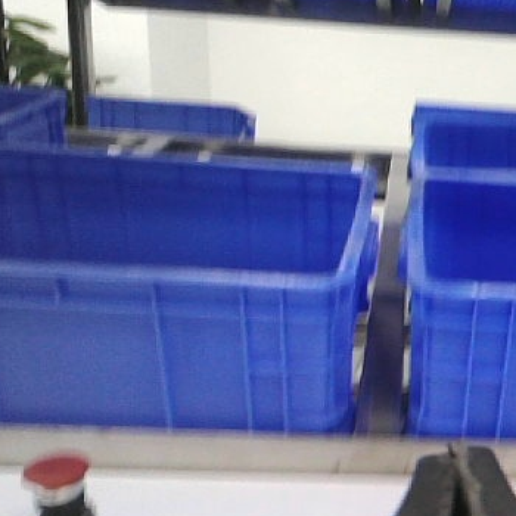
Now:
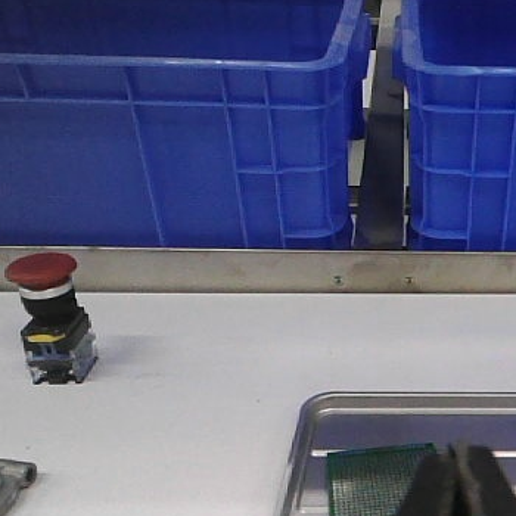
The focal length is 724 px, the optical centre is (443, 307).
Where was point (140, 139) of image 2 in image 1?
[162, 337]
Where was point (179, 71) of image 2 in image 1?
[204, 281]
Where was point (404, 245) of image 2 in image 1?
[402, 431]
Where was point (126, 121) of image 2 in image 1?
[150, 321]
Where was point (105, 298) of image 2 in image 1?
[110, 483]
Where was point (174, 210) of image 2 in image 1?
[186, 399]
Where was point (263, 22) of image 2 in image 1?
[281, 213]
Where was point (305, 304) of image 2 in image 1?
[304, 494]
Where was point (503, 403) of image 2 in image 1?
out of view
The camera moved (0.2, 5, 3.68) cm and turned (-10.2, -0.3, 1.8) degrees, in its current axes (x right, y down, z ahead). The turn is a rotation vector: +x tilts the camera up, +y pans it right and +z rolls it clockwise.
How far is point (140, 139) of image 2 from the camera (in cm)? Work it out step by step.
In image 1: (162, 337)
Lens distortion: small
With the camera's turn undone = (162, 337) rotated by (10.2, 0.3, -1.8) degrees = (163, 216)
Disparity in y = 216 - 139 = 77 px
Pixels from centre = 216 - 307 = -91 px
Depth = (focal length * move down - pixels from centre * move ahead) / disparity = (724 * 5 - (-91) * 3.68) / 77 = (3620 - (-334.88)) / 77 = 3954.88 / 77 = 51.4 cm
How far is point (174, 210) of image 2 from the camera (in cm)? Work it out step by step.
In image 1: (186, 399)
Lens distortion: small
With the camera's turn undone = (186, 399) rotated by (10.2, 0.3, -1.8) degrees = (193, 277)
Disparity in y = 277 - 210 = 67 px
Pixels from centre = 277 - 307 = -30 px
Depth = (focal length * move down - pixels from centre * move ahead) / disparity = (724 * 5 - (-30) * 3.68) / 67 = (3620 - (-110.4)) / 67 = 3730.4 / 67 = 55.7 cm
